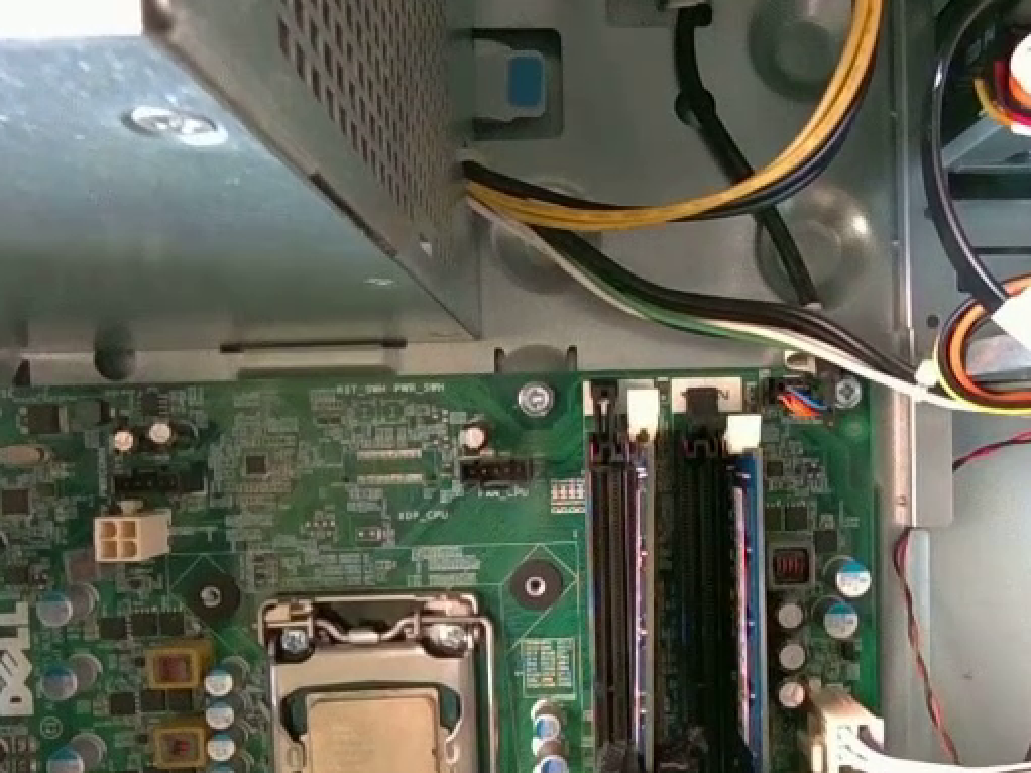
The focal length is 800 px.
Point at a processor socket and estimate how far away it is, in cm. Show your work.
Position in the image: (370, 753)
Endpoints: (273, 742), (478, 726)
Span in the image = √((478 - 273)² + (742 - 726)²) = 206 px
Physical span ≈ 4.7 cm
Depth = focal length · physical span / span in the image = 800 · 4.7 / 206 = 18.3 cm
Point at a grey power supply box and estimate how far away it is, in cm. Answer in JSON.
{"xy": [160, 188], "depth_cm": 7.1}
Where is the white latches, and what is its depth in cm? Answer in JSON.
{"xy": [741, 434], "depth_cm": 16.8}
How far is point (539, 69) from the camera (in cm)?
19.4
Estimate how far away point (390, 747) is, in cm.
18.2
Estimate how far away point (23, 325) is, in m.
0.151
